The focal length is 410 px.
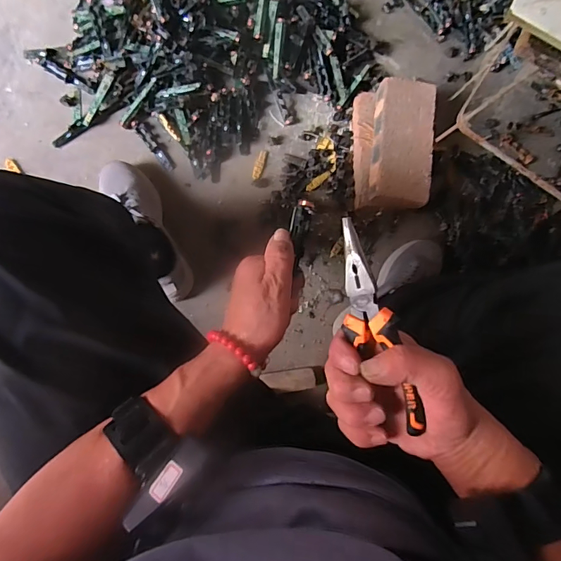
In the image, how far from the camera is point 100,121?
742 mm

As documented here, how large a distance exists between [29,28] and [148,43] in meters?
0.219

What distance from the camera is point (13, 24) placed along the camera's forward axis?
724mm

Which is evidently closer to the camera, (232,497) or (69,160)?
(232,497)

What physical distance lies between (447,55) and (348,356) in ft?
2.611

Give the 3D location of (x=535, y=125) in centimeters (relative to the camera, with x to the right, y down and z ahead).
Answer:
(51.8, -31.5, 83.8)

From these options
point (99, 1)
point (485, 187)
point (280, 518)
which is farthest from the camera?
point (485, 187)

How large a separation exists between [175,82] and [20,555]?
0.720 m

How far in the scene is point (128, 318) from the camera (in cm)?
49.9

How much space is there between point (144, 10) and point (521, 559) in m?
0.863

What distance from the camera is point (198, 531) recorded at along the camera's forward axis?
279 mm

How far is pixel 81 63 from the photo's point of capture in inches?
28.78

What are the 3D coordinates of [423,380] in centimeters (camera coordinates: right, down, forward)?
(9.5, 6.6, 27.3)

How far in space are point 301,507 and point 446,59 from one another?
0.876 m

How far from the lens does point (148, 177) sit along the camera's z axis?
0.749m

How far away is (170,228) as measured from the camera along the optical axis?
0.765 metres

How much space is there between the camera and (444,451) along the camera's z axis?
301 millimetres

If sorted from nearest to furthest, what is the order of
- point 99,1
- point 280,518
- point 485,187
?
point 280,518 < point 99,1 < point 485,187

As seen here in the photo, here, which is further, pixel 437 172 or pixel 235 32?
pixel 437 172

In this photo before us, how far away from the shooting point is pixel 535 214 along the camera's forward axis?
0.817 meters

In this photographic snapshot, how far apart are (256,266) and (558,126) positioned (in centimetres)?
82.4

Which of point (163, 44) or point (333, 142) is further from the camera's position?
point (333, 142)

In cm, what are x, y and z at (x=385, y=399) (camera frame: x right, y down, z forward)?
(8.2, 9.3, 32.2)
